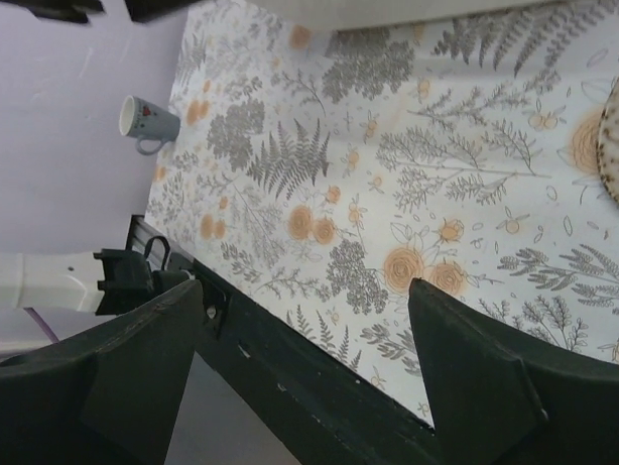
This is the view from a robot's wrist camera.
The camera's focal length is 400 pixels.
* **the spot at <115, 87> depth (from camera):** 74 cm
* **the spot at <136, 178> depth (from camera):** 81 cm
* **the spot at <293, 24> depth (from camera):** 50 cm
